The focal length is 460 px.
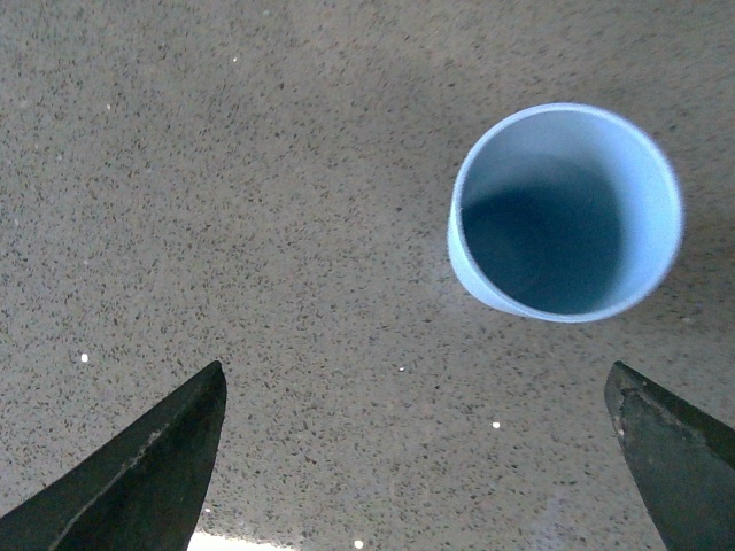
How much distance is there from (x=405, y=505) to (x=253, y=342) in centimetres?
12.5

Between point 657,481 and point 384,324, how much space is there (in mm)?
185

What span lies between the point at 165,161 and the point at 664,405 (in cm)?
28.7

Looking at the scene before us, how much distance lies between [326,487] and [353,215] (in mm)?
155

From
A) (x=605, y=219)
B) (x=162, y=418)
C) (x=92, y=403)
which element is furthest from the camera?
(x=92, y=403)

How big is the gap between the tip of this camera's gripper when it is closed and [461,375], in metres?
0.16

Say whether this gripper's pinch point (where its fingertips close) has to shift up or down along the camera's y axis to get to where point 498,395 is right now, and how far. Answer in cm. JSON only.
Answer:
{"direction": "down", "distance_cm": 4.2}

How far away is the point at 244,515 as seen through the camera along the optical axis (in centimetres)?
25.5

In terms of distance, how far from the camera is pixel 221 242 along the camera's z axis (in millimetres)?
275

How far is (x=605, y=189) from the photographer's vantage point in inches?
7.54

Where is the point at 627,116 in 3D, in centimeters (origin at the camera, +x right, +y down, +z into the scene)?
(15.5, -9.8, 26.9)

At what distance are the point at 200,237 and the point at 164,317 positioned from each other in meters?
0.05

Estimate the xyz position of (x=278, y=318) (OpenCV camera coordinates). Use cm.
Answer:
(-5.1, 2.1, 26.8)

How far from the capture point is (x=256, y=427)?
261 mm

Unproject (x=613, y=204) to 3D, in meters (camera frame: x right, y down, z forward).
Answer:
(0.103, -0.032, 0.190)

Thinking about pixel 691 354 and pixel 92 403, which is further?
pixel 92 403

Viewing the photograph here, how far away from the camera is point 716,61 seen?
0.27 meters

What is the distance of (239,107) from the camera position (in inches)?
11.24

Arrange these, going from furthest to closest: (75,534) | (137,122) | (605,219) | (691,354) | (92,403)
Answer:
(137,122), (92,403), (691,354), (605,219), (75,534)

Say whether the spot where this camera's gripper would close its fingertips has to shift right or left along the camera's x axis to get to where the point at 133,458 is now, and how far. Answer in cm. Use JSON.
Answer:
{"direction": "left", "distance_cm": 4.4}

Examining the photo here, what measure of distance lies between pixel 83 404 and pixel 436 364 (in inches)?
8.26

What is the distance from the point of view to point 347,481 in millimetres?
253

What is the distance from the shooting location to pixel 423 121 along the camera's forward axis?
0.909ft

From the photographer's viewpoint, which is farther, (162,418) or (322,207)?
(322,207)

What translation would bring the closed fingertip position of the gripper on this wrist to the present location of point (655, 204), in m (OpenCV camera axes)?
(0.097, -0.050, 0.065)

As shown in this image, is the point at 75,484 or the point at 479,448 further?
the point at 479,448

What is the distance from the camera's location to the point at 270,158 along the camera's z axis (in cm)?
28.0
